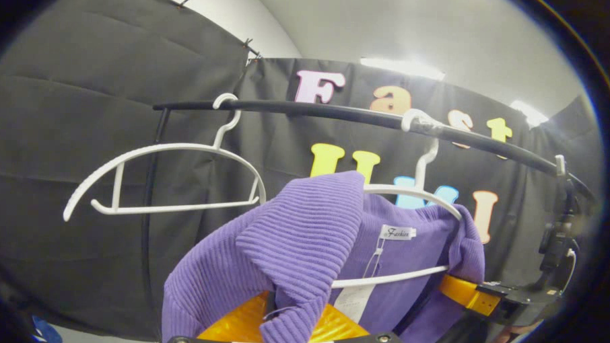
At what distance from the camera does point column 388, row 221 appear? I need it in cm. Close to 20.9 cm.
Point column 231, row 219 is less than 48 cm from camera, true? No
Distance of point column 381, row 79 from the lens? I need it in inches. I'd estimate 44.1 in.
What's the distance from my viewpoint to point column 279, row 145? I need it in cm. The camera is 111.4 cm from point column 279, row 145.
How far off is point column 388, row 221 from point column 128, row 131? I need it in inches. The distance is about 36.9 in.
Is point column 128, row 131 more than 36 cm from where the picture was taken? Yes
